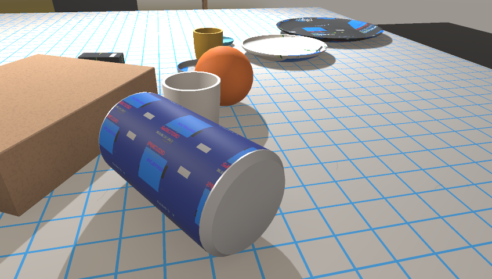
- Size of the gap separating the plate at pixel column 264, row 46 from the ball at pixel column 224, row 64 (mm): 128
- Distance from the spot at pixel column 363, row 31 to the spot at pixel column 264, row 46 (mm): 262
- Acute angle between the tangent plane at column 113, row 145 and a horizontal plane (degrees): 70
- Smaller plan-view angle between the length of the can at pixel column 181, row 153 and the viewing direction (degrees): 46
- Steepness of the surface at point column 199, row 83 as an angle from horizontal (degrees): 87
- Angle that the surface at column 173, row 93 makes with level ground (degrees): 88
